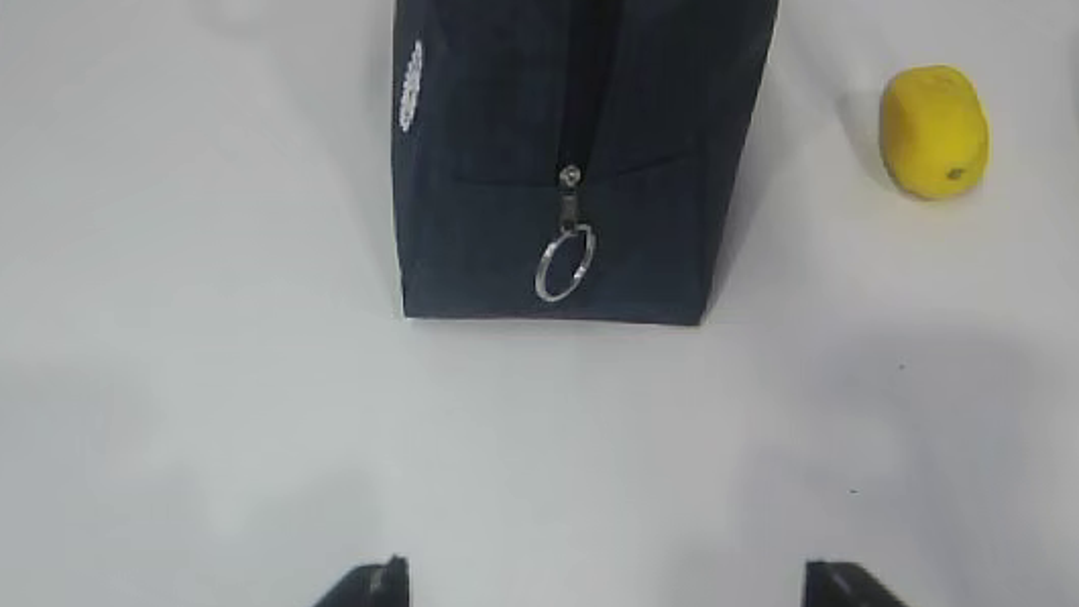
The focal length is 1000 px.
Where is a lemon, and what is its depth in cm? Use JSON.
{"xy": [933, 115], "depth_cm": 46.8}
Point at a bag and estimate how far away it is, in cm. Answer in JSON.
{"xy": [579, 58], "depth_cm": 31.1}
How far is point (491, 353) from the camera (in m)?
0.42
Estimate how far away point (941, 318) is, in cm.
44.4
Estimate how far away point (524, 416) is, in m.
0.40
